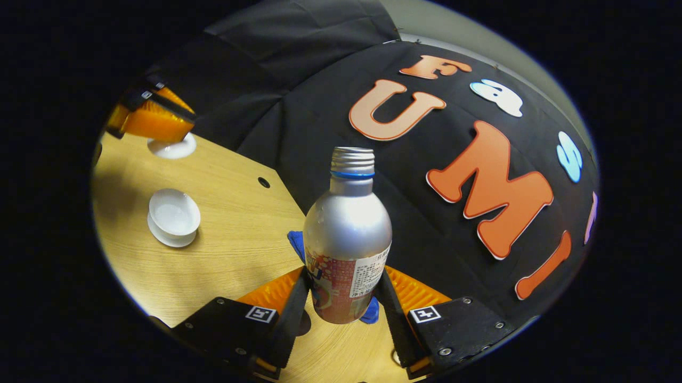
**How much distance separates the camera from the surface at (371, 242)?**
about 9.2 centimetres

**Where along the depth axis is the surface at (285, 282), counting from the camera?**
about 11.3 centimetres

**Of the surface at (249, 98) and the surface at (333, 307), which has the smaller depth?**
the surface at (333, 307)

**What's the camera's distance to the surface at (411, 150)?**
about 46.2 centimetres

